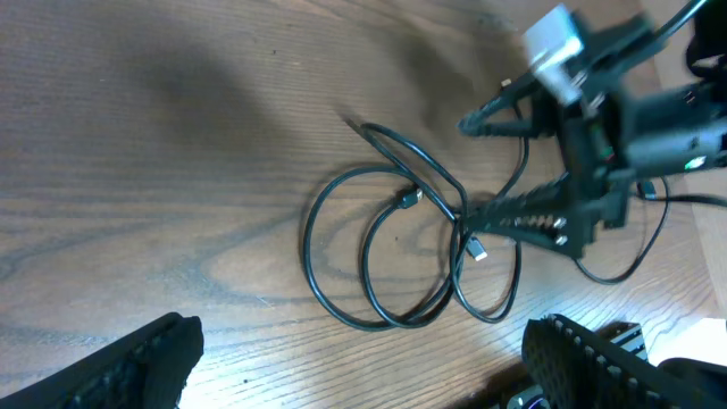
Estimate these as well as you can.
Input: What's nearer the camera in this picture, point x=586, y=373 or point x=512, y=51?
Output: point x=586, y=373
Input: how far away is point x=214, y=18 from the camera in this shot
Use mm. A rough figure will do. Spell it out.
Output: two hundred ninety millimetres
Input: Determine whether point x=474, y=278 is positioned farther from the camera than point x=236, y=64. (Y/N)
Output: Y
Input: In this picture, how far from the camera is point x=403, y=300 (mm)? A rough figure will do. Spell it out.
Output: three hundred thirty-seven millimetres
Input: How far is point x=325, y=144 from me, looking through this camera (mm)? A rough figure will do. Spell it out.
Output: three hundred twenty-two millimetres
Input: Please compute the straight-line distance between point x=325, y=144 and point x=474, y=278. Use mm. A rough figure will do. Spell it out.
Output: two hundred seven millimetres
Input: how far between point x=236, y=64 and point x=512, y=51
Use mm. A rough figure will do. Spell it out.
Output: three hundred seventy-three millimetres
